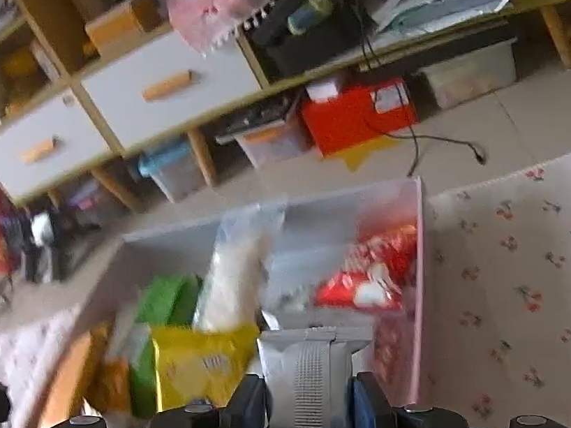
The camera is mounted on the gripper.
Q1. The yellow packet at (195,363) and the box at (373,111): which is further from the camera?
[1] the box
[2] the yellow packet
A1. 1

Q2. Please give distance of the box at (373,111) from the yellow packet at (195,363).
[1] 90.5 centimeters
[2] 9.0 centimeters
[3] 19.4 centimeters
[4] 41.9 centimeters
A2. 1

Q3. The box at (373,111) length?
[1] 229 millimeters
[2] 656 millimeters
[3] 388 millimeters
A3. 1

